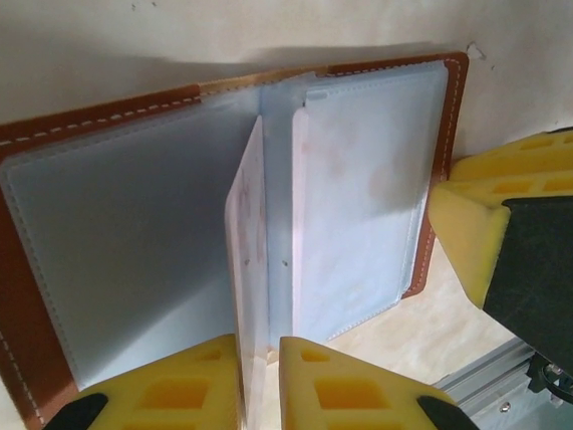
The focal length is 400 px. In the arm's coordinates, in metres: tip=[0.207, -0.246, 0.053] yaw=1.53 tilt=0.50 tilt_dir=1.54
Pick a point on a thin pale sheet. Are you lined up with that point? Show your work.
Thin pale sheet: pixel (252, 236)
Going straight down, the gripper lands at: (203, 272)
Error right in the picture ~ 0.007 m
Error up in the picture ~ 0.020 m
Picture right, in the arm's axes = (cos(yaw), sin(yaw)) = (cos(1.53), sin(1.53)) = (0.041, 0.999)
Picture up, in the arm's axes = (-sin(yaw), cos(yaw)) = (-0.999, 0.041)
Move = error right * picture right + error up * picture up = 0.007 * (0.041, 0.999) + 0.020 * (-0.999, 0.041) = (-0.020, 0.008) m
Target = tip + move = (0.207, -0.246) + (-0.020, 0.008) = (0.187, -0.238) m
Length of the move = sqrt((-0.020)**2 + 0.008**2) = 0.022 m
Lined up (within 0.02 m)? 0.022 >= 0.02, so no
